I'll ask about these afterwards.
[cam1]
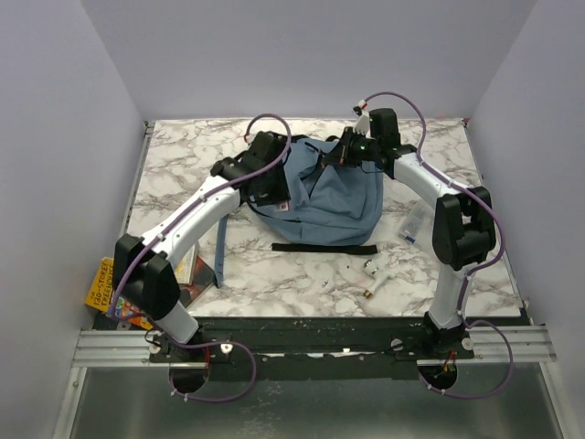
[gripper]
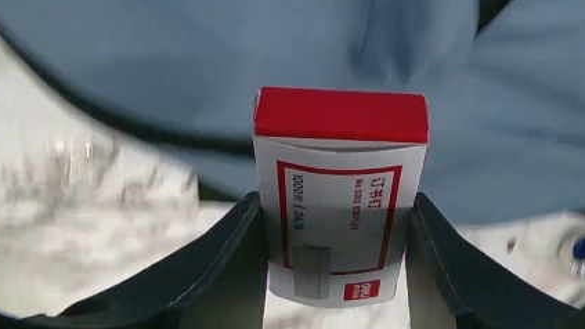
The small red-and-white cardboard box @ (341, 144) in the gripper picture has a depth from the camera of 10.9cm.
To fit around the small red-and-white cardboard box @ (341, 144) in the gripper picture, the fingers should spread 3.5cm.
